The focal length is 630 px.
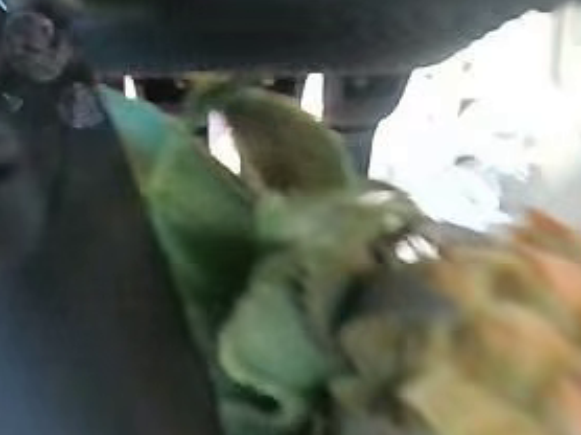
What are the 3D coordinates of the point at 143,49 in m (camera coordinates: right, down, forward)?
(-0.015, -0.017, 0.064)

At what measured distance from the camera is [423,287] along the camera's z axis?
0.338 ft

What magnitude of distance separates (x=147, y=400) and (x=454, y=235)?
0.211 ft

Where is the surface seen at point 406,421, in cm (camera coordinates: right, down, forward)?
(1.8, 3.2, 10.1)

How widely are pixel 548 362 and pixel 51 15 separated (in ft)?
0.295

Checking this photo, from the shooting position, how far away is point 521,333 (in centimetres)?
10.7

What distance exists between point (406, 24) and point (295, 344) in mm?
42

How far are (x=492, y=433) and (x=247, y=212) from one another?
0.051 metres

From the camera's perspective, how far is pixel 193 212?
0.297 feet

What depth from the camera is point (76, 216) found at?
59 mm

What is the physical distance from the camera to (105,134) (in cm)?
6.3

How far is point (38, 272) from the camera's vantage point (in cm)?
5.7

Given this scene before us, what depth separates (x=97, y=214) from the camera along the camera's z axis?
0.061 meters

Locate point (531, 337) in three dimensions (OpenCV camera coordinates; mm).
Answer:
(38, 19, 107)

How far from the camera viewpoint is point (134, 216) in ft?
0.221

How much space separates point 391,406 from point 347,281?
0.067 feet

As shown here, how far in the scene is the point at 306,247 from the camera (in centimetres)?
9.6

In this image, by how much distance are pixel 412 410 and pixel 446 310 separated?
17 millimetres
